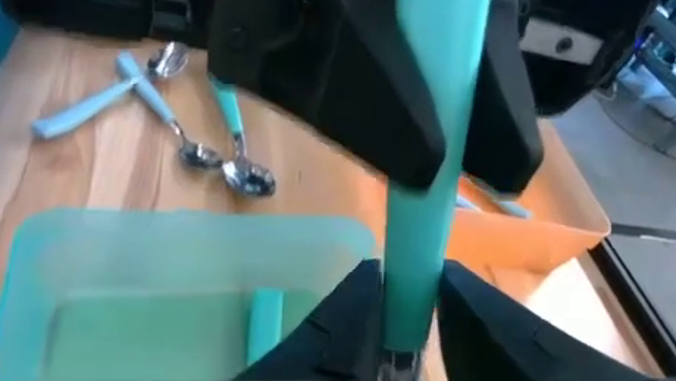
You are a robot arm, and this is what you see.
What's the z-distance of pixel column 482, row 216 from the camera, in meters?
Estimated at 0.353 meters.
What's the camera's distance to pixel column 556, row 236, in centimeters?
It's about 37.9 centimeters away.
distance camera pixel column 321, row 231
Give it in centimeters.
About 30.0 centimeters from the camera.
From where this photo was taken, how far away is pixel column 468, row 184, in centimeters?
Close to 47.5 centimeters.
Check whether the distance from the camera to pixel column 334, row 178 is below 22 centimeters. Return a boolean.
false
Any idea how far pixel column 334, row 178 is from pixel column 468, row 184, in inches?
Approximately 5.6 inches.
